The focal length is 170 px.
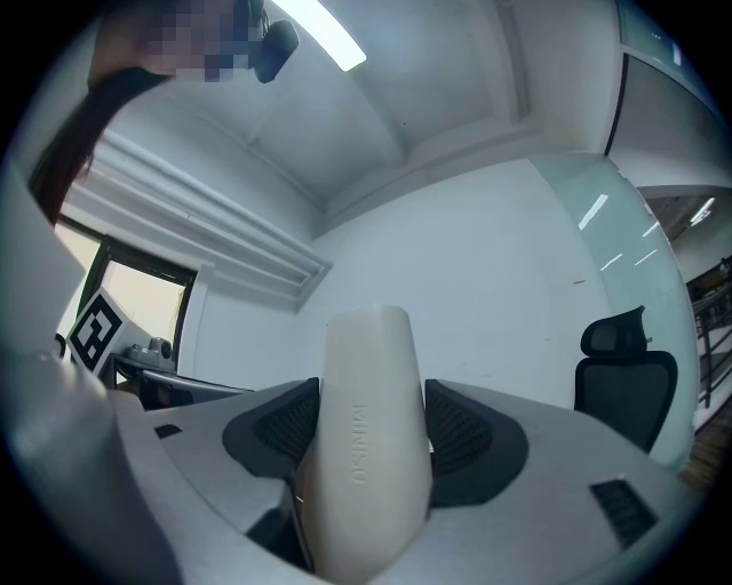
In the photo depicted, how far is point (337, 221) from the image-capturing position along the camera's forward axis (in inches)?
97.24

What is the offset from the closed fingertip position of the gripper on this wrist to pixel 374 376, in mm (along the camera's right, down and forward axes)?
(11, -7, -14)

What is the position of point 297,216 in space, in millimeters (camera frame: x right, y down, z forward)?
(-1004, -1127, 2288)

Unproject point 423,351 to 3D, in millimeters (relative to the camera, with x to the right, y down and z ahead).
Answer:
(380, 386, 1113)

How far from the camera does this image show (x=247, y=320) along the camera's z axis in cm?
154.0

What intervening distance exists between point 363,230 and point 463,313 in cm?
132.7

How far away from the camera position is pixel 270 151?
5.917 ft

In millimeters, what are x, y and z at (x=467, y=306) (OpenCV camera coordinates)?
(653, 82, 1046)

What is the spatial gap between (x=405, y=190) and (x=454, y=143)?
0.985 meters

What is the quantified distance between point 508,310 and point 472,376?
1.514 feet

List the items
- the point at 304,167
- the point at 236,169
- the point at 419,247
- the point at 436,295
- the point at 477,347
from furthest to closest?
1. the point at 304,167
2. the point at 236,169
3. the point at 419,247
4. the point at 436,295
5. the point at 477,347

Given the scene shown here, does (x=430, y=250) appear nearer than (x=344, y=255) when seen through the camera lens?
Yes

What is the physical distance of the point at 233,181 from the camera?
1524mm

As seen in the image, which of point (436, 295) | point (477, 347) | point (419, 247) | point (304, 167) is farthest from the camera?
point (304, 167)

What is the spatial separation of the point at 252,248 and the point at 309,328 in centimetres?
102.8

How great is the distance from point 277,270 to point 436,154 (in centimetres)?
250.0

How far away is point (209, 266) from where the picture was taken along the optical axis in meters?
1.300

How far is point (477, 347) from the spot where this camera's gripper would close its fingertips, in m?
1.109

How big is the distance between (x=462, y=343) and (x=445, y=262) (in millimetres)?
595

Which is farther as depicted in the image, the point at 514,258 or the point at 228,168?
the point at 228,168

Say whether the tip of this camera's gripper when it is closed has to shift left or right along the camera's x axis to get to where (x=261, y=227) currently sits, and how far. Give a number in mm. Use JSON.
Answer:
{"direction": "left", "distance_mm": 865}

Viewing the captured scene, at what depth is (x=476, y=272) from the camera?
1.073 m

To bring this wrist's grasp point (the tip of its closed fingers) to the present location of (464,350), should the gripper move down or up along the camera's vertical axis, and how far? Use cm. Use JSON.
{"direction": "down", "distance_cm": 29.5}

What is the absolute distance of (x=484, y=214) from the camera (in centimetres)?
114.4

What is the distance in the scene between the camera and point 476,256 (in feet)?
3.618

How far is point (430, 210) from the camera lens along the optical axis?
143.0cm

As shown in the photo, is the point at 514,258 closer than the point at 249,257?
Yes
